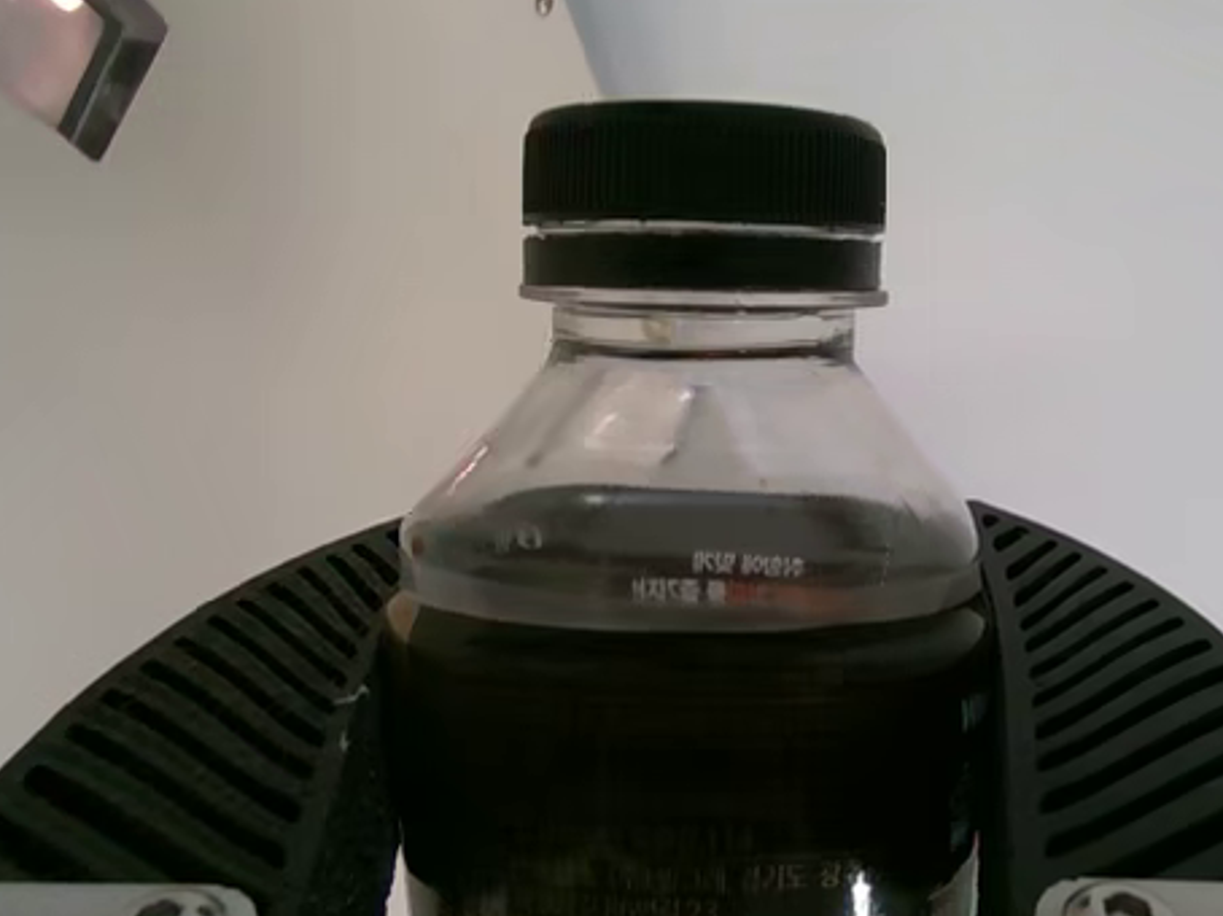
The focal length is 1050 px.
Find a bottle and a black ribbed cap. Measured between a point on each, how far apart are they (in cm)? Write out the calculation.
Bottle: pixel (682, 656), depth ≈ 8.9 cm
Black ribbed cap: pixel (688, 162), depth ≈ 9.6 cm
Gap in the image plane ≈ 4.4 cm
Depth gap = 9.6 - 8.9 = 0.7 cm
Straight-line distance = √(gap in the image plane² + depth gap²) = √(4.4² + 0.7²) = 4.5 cm
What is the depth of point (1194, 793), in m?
0.08
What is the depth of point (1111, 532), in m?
0.86
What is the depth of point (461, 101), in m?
0.51
